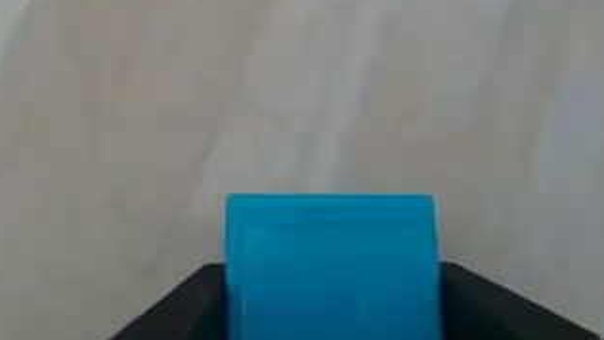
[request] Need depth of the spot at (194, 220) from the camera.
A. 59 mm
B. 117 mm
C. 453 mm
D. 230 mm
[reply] B. 117 mm
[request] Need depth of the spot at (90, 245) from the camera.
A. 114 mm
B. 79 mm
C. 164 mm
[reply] A. 114 mm
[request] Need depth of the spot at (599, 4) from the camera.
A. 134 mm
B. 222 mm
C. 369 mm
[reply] A. 134 mm
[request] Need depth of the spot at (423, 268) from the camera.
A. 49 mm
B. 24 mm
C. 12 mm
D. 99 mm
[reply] D. 99 mm
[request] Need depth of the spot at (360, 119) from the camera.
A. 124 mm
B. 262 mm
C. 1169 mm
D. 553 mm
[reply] A. 124 mm
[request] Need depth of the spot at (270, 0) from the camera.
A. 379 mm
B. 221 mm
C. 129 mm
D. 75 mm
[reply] C. 129 mm
